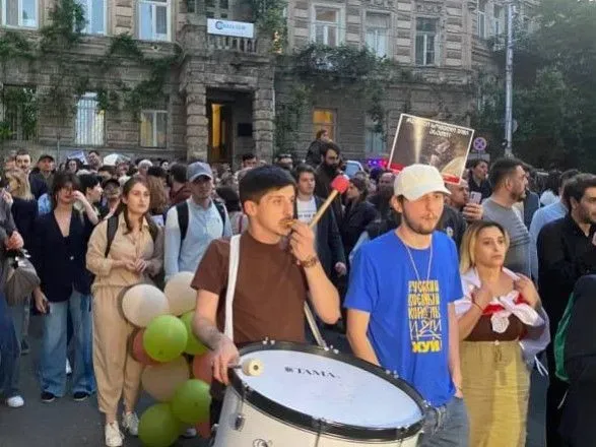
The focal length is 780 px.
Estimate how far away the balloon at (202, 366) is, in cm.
502.3
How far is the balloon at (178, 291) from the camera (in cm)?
528.5
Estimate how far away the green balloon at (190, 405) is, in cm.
484.8
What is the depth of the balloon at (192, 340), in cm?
509.0
